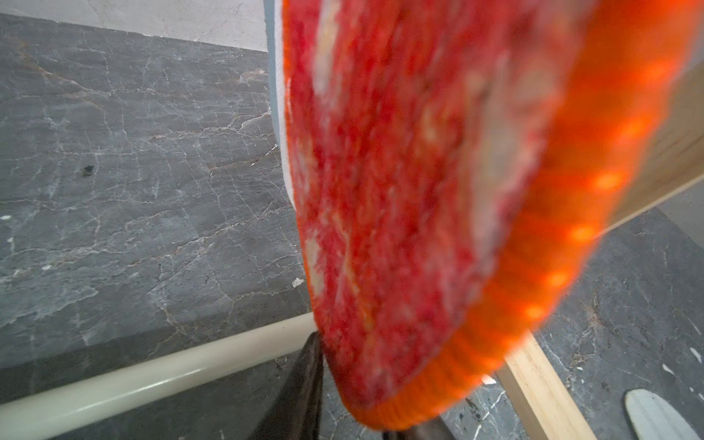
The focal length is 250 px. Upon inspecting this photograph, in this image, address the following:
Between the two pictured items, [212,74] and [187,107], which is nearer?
[187,107]

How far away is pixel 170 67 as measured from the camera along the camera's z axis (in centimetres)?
22.4

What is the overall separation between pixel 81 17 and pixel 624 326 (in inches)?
21.03

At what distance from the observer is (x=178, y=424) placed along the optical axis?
0.100 m

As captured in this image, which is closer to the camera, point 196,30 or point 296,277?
point 296,277

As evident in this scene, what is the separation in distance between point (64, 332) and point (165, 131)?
0.422 feet

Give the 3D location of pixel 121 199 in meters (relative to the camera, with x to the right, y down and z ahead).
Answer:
(-0.135, -0.006, 0.144)

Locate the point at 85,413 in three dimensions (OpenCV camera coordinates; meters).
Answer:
(-0.090, 0.064, 0.083)

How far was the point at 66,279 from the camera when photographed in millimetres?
116

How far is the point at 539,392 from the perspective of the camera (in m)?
0.134

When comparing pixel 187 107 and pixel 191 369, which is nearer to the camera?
pixel 191 369

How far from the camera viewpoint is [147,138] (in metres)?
0.173

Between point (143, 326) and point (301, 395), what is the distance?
96 mm

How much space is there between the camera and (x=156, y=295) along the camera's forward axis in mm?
122

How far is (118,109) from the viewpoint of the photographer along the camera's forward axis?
18.0cm

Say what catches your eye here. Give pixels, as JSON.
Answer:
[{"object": "red-mottled insole", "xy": [400, 190]}]

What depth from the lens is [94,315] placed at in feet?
0.366

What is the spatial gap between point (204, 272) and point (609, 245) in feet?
1.186
